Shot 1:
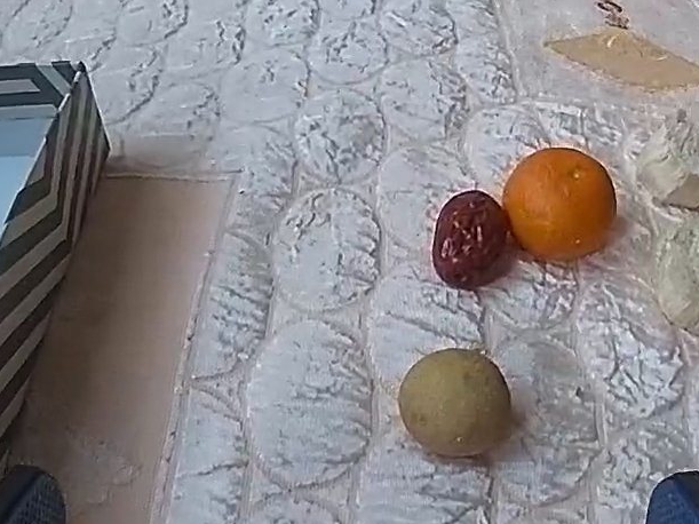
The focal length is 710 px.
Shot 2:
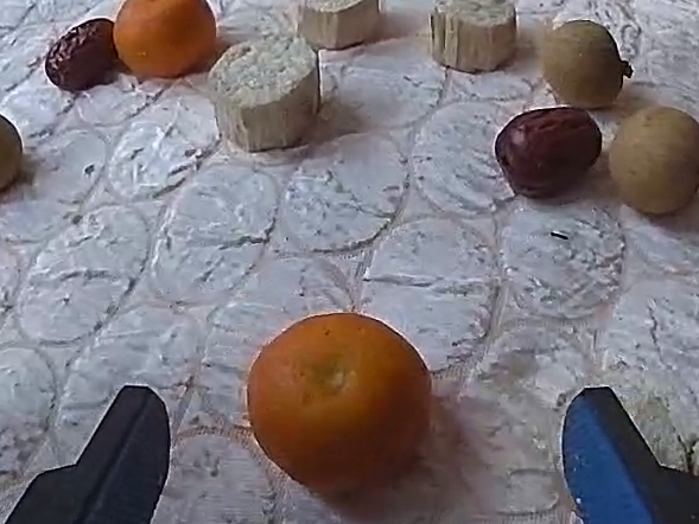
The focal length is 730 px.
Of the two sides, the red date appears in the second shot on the left.
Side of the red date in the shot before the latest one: right.
